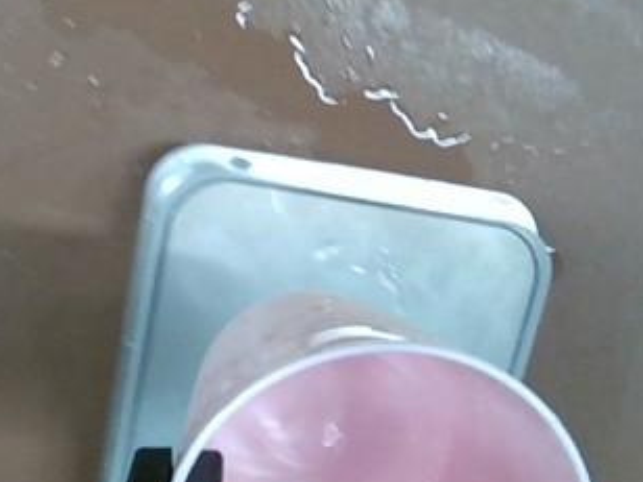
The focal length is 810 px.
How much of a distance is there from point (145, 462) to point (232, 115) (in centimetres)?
17.1

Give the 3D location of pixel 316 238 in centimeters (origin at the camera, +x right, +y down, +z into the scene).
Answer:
(-0.2, -0.1, 27.3)

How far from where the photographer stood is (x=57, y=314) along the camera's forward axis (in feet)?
0.980

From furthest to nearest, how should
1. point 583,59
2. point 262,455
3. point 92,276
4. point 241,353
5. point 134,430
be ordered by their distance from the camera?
1. point 583,59
2. point 92,276
3. point 134,430
4. point 262,455
5. point 241,353

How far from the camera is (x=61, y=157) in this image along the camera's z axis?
28.6cm

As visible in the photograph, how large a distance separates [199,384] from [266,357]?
3.7 cm

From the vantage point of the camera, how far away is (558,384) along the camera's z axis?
357 millimetres

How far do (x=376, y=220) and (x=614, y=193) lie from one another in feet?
0.390

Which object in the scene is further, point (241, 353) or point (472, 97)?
point (472, 97)

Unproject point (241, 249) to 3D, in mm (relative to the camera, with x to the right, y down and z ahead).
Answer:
(-27, 3, 268)

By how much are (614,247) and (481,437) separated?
0.182 meters

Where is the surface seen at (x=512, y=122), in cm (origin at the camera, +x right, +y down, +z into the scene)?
(7.3, -4.6, 32.3)

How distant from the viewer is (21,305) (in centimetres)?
29.5

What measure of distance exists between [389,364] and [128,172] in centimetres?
13.2

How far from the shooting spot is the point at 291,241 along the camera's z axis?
0.272 m

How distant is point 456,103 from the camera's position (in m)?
0.316

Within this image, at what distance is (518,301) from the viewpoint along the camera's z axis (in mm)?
299

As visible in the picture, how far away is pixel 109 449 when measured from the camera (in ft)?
0.938

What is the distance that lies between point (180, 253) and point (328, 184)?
0.180 feet

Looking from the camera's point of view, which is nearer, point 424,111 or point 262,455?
point 262,455

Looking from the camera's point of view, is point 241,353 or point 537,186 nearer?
point 241,353

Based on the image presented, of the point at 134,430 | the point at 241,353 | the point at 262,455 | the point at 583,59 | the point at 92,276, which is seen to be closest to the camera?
the point at 241,353

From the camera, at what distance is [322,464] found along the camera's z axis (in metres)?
0.223
